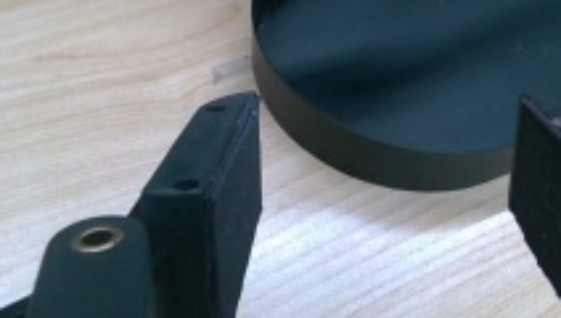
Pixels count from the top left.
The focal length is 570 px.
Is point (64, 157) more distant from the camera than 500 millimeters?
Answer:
nope
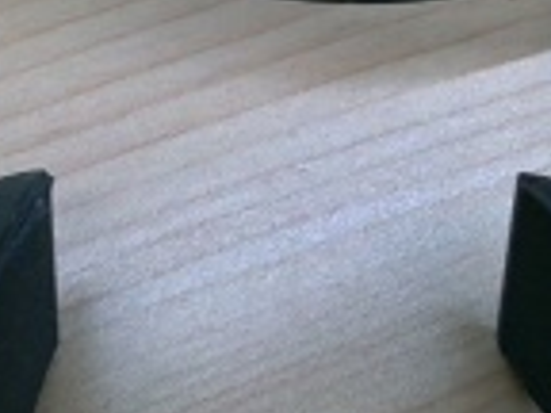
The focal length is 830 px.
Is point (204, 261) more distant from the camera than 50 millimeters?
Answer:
yep
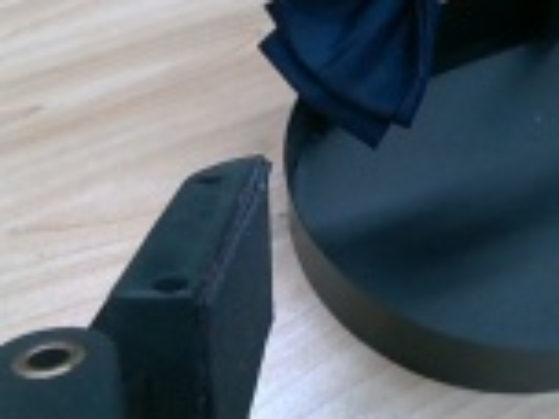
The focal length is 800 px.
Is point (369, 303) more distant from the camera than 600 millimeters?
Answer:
nope
